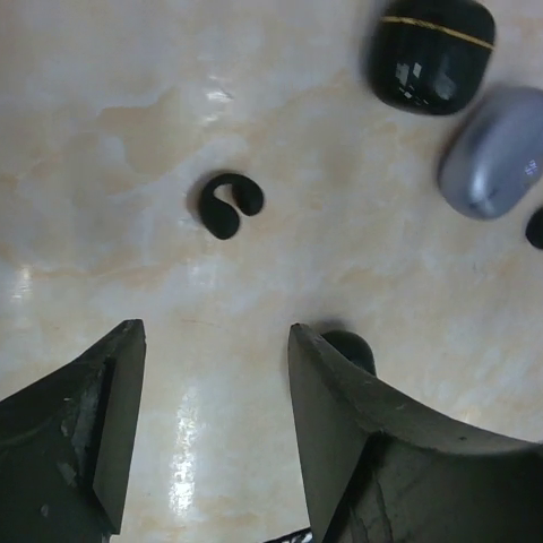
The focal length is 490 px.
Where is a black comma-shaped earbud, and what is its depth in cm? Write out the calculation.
Pixel: (220, 215)
Endpoints: (203, 223), (251, 181)
Size in pixels = sqrt((251 - 203)**2 + (223 - 181)**2) = 64 px
Physical size ~ 2.5 cm
Depth = focal length * physical size / size in pixels = 490 * 2.5 / 64 = 19.1 cm
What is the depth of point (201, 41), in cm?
16.9
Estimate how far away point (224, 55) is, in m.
0.174
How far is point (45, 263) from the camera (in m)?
0.178
